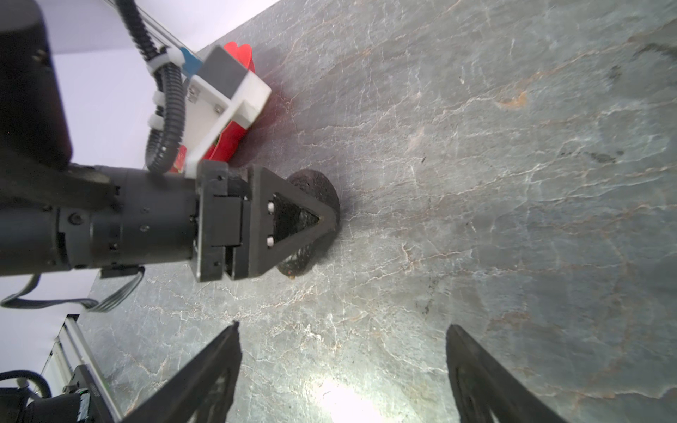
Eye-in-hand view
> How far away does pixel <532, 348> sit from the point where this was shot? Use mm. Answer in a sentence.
The distance between the lens and pixel <532, 348> is 136 mm.
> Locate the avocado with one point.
<316, 182>
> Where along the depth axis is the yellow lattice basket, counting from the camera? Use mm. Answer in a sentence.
I don't see any yellow lattice basket in this image.
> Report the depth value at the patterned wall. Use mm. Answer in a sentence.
I can't spot any patterned wall.
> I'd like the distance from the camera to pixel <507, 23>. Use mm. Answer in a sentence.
From the lens, pixel <507, 23> is about 205 mm away.
